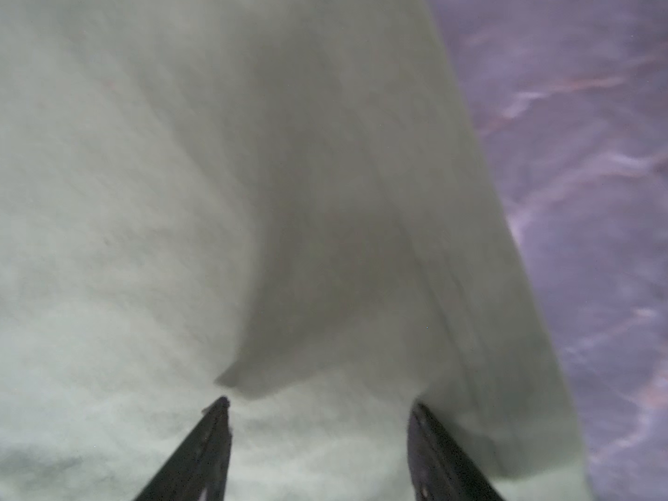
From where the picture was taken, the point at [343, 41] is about 6.7 cm away.
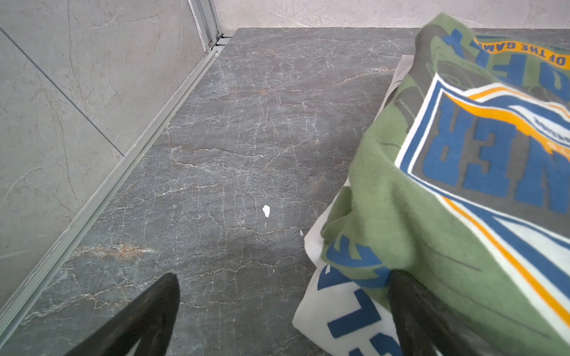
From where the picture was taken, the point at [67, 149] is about 23.3 cm away.
